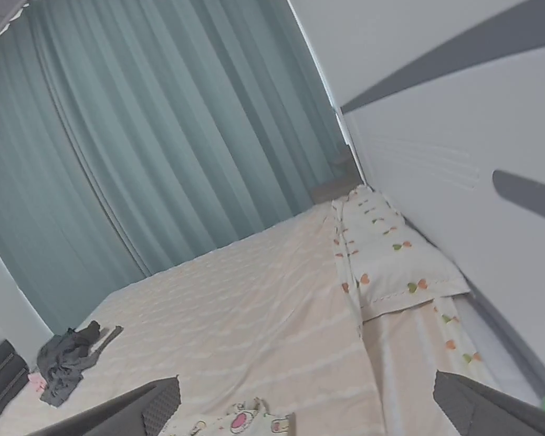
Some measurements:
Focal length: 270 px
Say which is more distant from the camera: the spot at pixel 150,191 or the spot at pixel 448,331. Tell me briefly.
That would be the spot at pixel 150,191.
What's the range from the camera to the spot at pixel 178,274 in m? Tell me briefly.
Around 1.52 metres.
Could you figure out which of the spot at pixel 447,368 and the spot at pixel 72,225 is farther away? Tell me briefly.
The spot at pixel 72,225, it's more distant.
